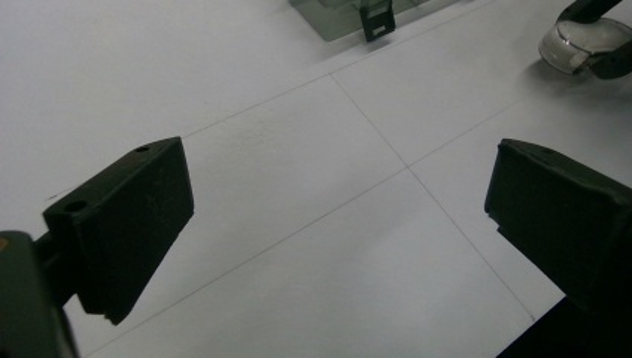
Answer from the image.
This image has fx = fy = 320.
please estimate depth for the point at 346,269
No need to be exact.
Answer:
179 mm
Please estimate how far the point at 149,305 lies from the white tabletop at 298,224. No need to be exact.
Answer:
88 mm
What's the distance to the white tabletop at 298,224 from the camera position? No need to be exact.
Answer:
189 mm
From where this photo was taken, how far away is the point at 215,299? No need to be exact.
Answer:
168 mm
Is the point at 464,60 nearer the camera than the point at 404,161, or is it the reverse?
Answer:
the point at 404,161
